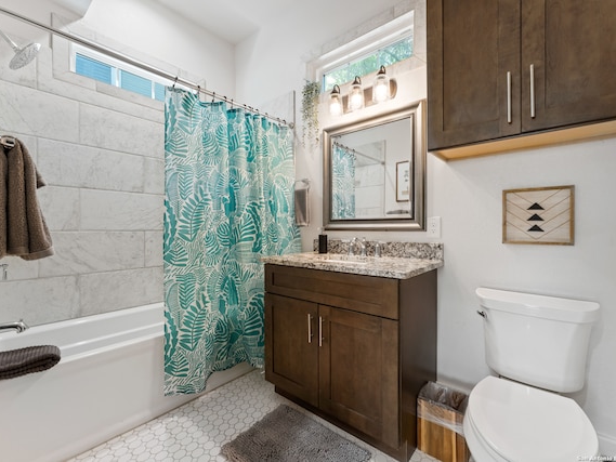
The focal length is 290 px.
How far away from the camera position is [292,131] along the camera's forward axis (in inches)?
93.7

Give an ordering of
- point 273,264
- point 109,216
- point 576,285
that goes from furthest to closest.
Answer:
point 109,216 > point 273,264 > point 576,285

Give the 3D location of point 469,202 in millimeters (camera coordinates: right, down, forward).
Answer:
(896, -156, 1531)

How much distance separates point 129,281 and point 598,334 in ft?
9.33

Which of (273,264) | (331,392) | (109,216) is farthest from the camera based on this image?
(109,216)

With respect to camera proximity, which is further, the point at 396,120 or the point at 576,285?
the point at 396,120

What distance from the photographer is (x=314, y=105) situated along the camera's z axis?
221cm

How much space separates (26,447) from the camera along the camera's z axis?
1352 millimetres

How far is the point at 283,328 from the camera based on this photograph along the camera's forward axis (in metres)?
1.78

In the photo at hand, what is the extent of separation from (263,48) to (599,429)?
11.1ft

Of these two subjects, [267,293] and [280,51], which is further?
[280,51]

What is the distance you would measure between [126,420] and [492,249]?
2.21 metres

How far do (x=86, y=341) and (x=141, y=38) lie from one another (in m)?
2.29

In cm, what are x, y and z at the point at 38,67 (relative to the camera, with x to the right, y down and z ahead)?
(-168, -103, 188)

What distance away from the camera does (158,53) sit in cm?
242

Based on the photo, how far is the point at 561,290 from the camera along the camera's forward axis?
1.27 m

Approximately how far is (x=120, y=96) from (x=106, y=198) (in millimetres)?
773

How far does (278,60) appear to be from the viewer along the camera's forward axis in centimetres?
249

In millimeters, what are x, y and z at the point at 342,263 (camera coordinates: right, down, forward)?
(195, 178, 1558)

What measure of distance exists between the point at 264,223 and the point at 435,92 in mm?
1379

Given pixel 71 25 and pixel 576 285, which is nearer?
pixel 576 285

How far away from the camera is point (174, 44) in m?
2.50

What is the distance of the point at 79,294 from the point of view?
2.03 metres
